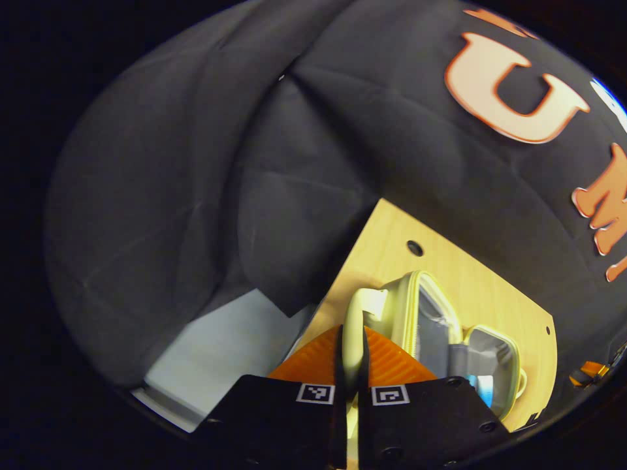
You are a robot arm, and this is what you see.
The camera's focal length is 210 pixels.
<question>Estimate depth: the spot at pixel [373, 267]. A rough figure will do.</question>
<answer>Approx. 398 mm</answer>
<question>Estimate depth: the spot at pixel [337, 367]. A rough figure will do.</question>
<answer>Approx. 81 mm</answer>
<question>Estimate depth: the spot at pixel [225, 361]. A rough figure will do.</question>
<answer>Approx. 762 mm</answer>
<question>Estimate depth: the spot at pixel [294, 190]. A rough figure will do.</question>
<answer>Approx. 603 mm</answer>
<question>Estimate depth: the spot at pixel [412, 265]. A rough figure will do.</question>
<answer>Approx. 426 mm</answer>
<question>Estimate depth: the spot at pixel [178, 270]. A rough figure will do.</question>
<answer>Approx. 513 mm</answer>
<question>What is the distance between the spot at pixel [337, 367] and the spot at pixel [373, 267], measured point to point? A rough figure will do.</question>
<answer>Approx. 336 mm</answer>
